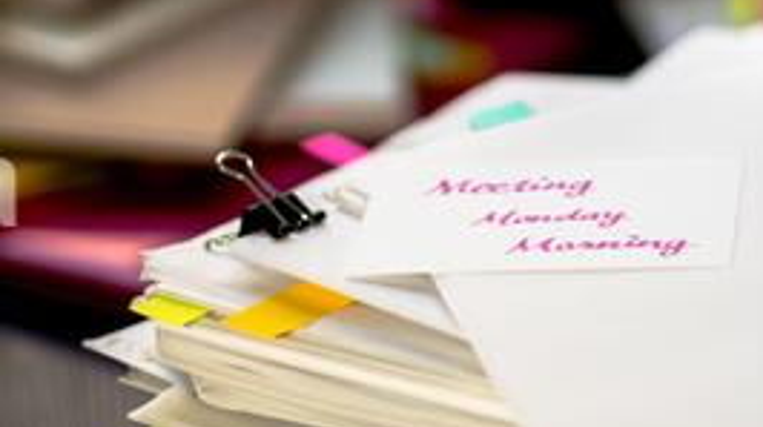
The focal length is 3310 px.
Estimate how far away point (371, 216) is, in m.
0.770
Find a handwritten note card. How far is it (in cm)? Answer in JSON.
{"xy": [549, 216], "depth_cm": 76.8}
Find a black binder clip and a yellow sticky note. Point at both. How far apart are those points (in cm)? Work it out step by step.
Black binder clip: pixel (268, 204), depth ≈ 77.1 cm
Yellow sticky note: pixel (288, 310), depth ≈ 75.3 cm
Offset in the image plane ≈ 2.3 cm
Depth offset = 77.1 − 75.3 = 1.8 cm
Total distance = √(offset in the image plane² + depth offset²) = √(2.3² + 1.8²) = 2.9 cm
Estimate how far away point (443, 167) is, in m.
0.797
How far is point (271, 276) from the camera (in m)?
0.765
